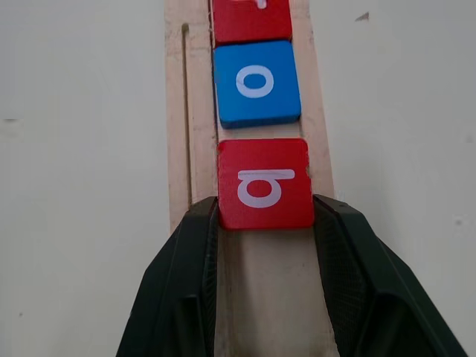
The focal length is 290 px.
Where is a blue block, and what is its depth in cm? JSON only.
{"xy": [255, 74], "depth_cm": 11.0}
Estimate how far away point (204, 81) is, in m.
0.12
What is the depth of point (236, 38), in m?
0.11
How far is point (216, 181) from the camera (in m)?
0.11
